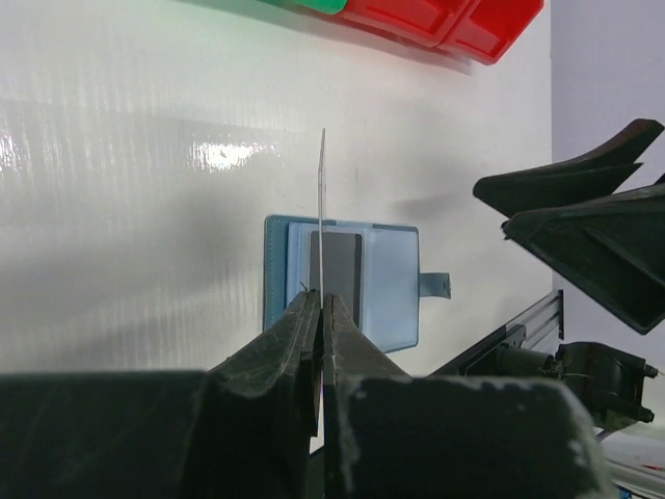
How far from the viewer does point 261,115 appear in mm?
240

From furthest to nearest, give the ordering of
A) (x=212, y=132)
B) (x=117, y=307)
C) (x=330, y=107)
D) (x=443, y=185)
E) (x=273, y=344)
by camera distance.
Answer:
(x=443, y=185), (x=330, y=107), (x=212, y=132), (x=117, y=307), (x=273, y=344)

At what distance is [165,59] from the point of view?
197 mm

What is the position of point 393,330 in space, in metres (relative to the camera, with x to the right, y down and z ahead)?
(0.046, 0.062, 0.329)

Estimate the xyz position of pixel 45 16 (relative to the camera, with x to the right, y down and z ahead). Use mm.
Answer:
(-116, -95, 161)

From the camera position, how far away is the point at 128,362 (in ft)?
0.620

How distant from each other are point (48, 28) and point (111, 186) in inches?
2.56

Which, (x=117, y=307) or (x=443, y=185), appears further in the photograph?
(x=443, y=185)

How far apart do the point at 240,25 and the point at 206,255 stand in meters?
0.131

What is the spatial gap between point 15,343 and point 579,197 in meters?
0.320

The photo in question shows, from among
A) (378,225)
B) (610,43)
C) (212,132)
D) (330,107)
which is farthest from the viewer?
(610,43)

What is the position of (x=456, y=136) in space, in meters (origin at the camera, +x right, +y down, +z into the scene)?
(0.124, -0.121, 0.421)

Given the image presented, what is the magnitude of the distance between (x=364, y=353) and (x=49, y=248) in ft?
0.483

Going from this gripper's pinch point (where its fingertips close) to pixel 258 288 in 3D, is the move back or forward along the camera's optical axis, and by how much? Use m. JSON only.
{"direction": "forward", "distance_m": 0.093}

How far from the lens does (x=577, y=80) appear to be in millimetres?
661

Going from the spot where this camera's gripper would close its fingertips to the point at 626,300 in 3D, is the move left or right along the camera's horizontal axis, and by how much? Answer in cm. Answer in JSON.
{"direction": "right", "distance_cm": 14.7}

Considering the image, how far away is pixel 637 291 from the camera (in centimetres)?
19.7

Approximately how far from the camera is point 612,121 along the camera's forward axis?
638 millimetres

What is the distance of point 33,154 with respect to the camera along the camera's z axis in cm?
15.9

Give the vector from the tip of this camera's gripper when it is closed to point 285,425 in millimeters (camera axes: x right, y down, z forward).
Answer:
(-3, 7, -94)

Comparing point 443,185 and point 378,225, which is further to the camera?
point 443,185

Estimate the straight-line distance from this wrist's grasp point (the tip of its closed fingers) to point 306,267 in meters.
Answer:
0.109

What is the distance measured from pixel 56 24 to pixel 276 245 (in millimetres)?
145

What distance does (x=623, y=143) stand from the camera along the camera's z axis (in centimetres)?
26.3

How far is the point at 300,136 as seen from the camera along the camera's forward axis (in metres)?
0.264

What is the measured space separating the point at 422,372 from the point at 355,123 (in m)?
0.236
